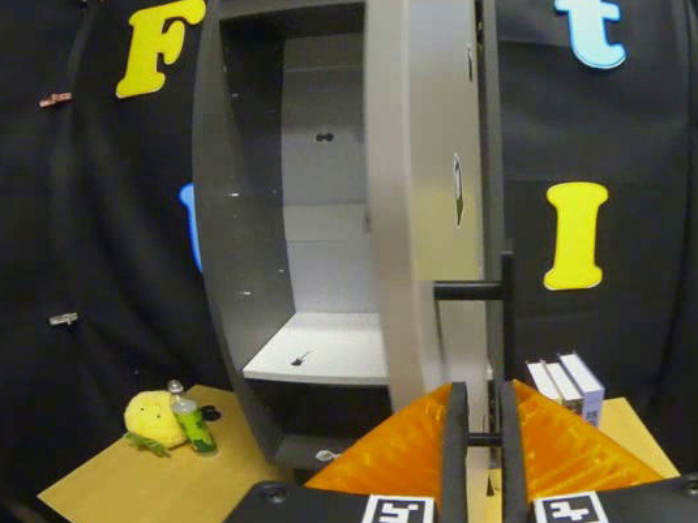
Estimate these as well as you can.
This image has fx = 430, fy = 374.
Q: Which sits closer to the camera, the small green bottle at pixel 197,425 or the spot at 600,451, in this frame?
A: Should be the spot at 600,451.
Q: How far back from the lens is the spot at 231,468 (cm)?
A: Its depth is about 75.0 cm.
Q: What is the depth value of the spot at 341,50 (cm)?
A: Depth: 69.1 cm.
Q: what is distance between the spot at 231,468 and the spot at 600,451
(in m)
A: Around 0.854 m.
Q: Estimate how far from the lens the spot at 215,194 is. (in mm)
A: Close to 514 mm.
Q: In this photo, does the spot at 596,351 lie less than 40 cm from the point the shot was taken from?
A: No
